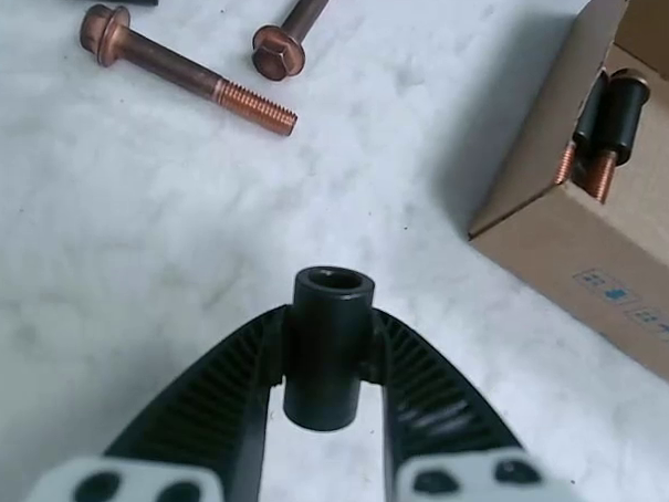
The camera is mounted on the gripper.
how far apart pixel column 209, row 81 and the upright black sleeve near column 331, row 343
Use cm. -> around 10 cm
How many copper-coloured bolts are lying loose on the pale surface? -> Two bolts
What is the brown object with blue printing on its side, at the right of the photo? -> A cardboard box
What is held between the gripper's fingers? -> The gripper is holding a black hollow cylinder.
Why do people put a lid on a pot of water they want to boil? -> A lid traps heat, so the water boils faster.
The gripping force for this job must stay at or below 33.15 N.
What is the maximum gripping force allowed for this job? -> 33.15 N
